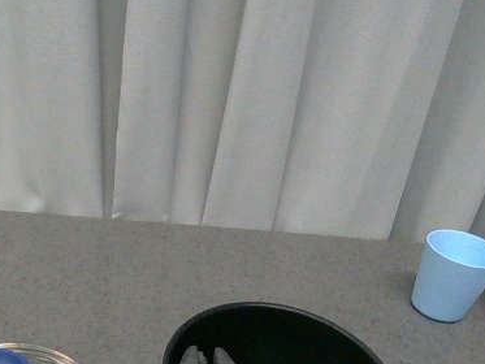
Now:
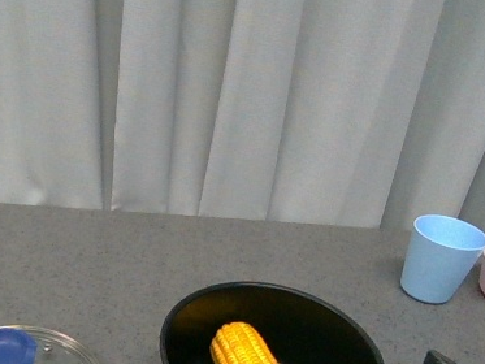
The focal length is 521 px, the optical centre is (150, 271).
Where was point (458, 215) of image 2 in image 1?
[470, 227]
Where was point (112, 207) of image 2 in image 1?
[113, 215]
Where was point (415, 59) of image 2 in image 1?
[429, 67]
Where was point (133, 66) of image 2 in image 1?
[136, 72]
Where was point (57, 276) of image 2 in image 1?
[55, 289]
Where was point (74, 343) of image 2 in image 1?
[72, 363]
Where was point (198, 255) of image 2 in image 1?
[201, 267]
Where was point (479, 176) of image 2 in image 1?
out of view
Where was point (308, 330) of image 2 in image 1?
[318, 354]
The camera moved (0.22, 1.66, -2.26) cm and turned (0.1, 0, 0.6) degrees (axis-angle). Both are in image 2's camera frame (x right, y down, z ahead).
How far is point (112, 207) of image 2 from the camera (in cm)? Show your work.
Same point in image 1: (113, 215)
Lens distortion: small
Without the rotation = (113, 215) rotated by (-0.1, 0, -0.6) degrees = (112, 216)
Shift in y = 216 - 207 = 9 px, too small to triangulate
Depth by eye ≈ 73.7 cm
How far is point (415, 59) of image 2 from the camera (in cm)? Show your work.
Same point in image 1: (429, 67)
Lens distortion: small
Without the rotation = (429, 67) rotated by (-0.1, 0, -0.6) degrees = (427, 65)
Shift in x = 427 - 415 = 12 px
Pixels from centre = 427 - 150 = 277 px
Depth = (focal length * move right - pixels from centre * move ahead) / shift = (521 * 0.22 - 277 * (-2.26)) / 12 = (114.62 - (-626.02)) / 12 = 740.64 / 12 = 61.7 cm
